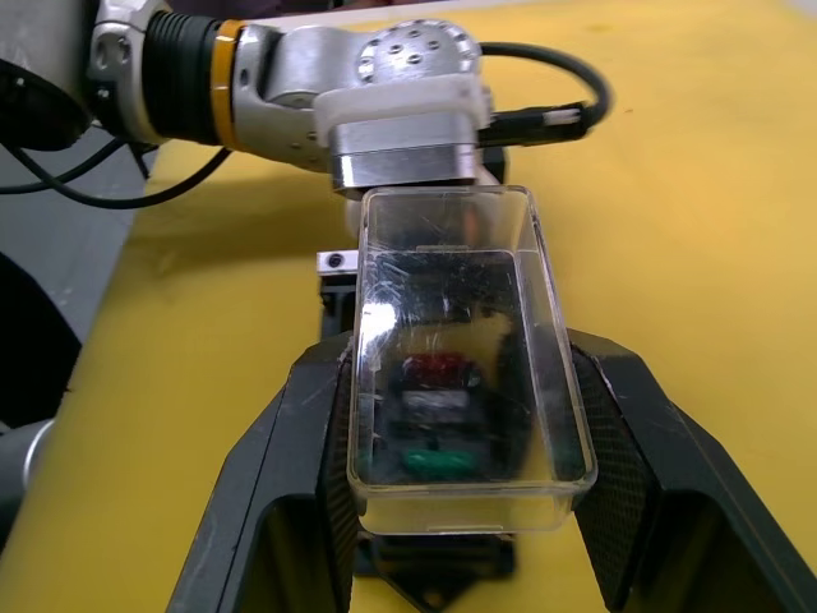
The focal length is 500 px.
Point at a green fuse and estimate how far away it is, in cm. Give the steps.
Pixel: (429, 465)
Edge pixels: (402, 463), (475, 466)
Size in pixels = √((475 − 402)² + (466 − 463)²) = 73 px
Real size ≈ 1.1 cm
Depth = focal length × real size / size in pixels = 500 × 1.1 / 73 = 7.5 cm
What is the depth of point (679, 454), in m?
0.061
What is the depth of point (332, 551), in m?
0.063
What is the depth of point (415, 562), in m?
0.151
